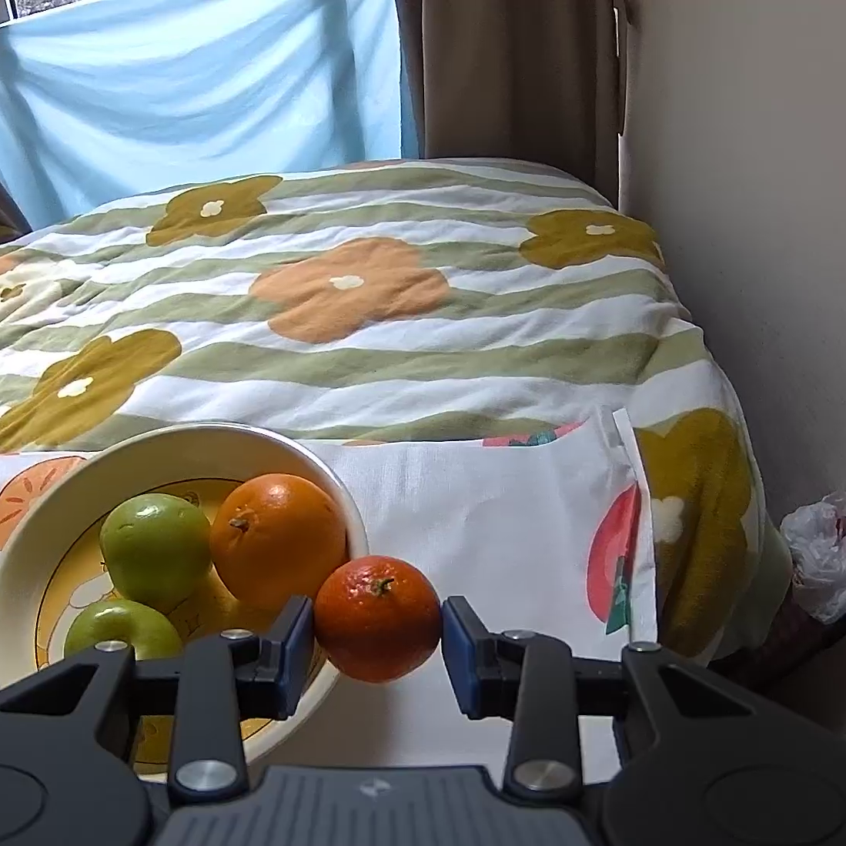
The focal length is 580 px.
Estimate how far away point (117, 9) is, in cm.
101.0
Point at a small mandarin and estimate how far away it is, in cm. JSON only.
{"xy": [379, 620], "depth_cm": 13.2}
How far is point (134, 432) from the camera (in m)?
0.62
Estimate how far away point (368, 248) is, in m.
0.86
